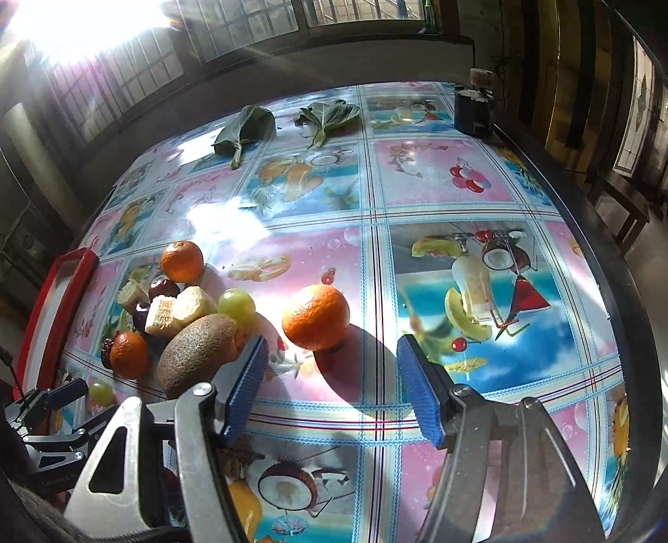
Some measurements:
camera distance difference the spot at (485, 186) vs the spot at (306, 473)	9.4 centimetres
how much farther the spot at (518, 146) is than the spot at (478, 228)	4.8 centimetres
depth order the spot at (126, 219) vs the spot at (218, 336) - farther	the spot at (126, 219)
camera-to-spot at (526, 391) distance	10.2 centimetres
true distance the spot at (126, 219) to the spot at (478, 228)	47.8 centimetres
